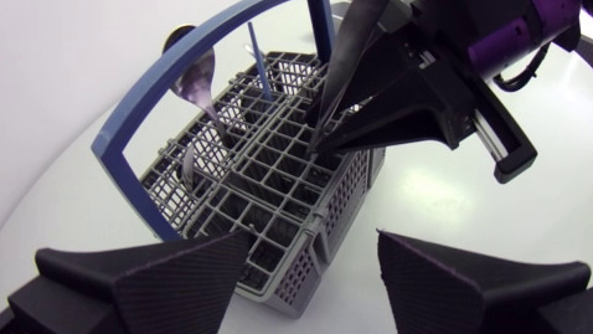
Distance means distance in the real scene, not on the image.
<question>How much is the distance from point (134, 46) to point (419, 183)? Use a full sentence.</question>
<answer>Between point (134, 46) and point (419, 183), the distance is 63.3 centimeters.</answer>
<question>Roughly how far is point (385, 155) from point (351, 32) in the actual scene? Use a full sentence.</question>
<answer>The vector from point (385, 155) to point (351, 32) has a length of 21.0 centimeters.</answer>
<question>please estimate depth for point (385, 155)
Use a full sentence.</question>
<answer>The photo places point (385, 155) at a depth of 31.6 centimeters.</answer>
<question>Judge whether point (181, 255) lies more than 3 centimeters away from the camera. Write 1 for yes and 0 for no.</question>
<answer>1</answer>
